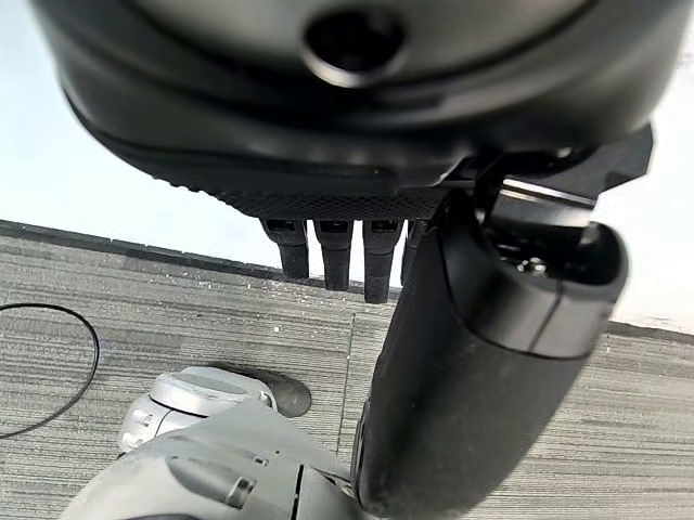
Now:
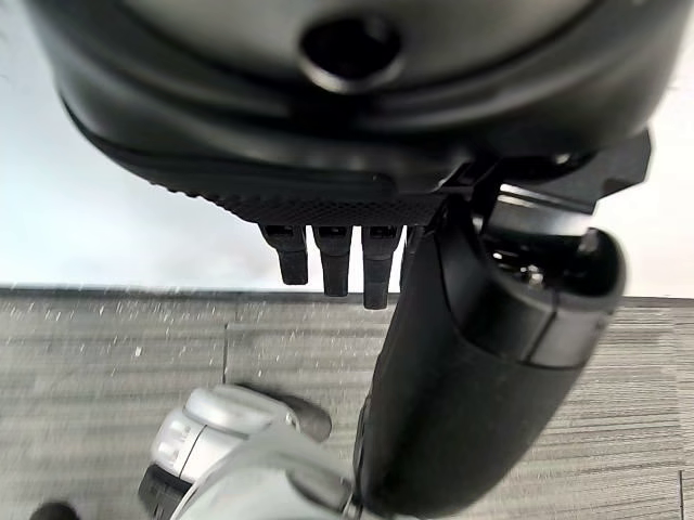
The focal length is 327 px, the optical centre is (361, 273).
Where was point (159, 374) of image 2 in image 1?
[290, 356]
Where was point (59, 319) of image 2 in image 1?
[208, 291]
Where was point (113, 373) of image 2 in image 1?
[250, 349]
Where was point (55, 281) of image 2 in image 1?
[211, 256]
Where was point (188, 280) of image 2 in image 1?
hidden
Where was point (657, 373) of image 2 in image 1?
out of view
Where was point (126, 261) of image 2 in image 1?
hidden
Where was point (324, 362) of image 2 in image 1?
hidden
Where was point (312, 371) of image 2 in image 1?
hidden
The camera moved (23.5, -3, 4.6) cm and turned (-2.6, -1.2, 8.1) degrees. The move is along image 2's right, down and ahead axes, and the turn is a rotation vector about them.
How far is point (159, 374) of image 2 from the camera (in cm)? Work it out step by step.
Match in image 1: (290, 356)
Lens distortion: small
Corrected for the turn = (290, 356) rotated by (2.6, 1.2, -8.1) degrees = (309, 349)
Parallax in x = 309 - 159 = 150 px
Pixels from centre = 309 - 361 = -52 px
Depth = (focal length * move right - pixels from centre * move ahead) / parallax = (327 * 23.5 - (-52) * 4.6) / 150 = (7684.5 - (-239.2)) / 150 = 7923.7 / 150 = 52.8 cm
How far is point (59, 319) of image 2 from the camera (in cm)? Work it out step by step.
Match in image 1: (208, 291)
Lens distortion: small
Corrected for the turn = (208, 291) rotated by (2.6, 1.2, -8.1) degrees = (220, 297)
Parallax in x = 220 - 59 = 161 px
Pixels from centre = 220 - 361 = -141 px
Depth = (focal length * move right - pixels from centre * move ahead) / parallax = (327 * 23.5 - (-141) * 4.6) / 161 = (7684.5 - (-648.6)) / 161 = 8333.1 / 161 = 51.8 cm
